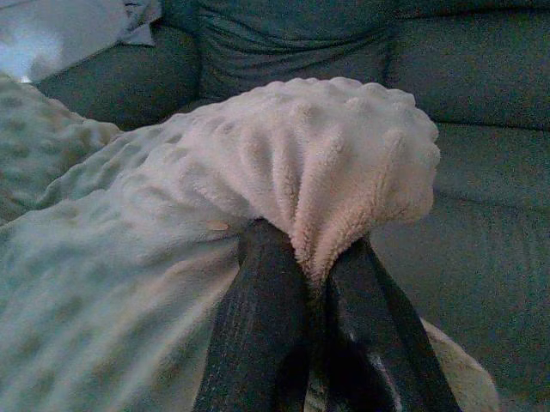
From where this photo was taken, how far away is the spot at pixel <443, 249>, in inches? Roughly 21 in from the viewpoint.
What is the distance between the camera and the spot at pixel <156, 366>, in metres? Estimated at 0.09 m.
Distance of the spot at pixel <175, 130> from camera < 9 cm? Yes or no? no
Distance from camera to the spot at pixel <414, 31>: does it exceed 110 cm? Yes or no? no
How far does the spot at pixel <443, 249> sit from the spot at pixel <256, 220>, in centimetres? Around 50 cm.
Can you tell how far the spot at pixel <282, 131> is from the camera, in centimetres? Approximately 9 cm.
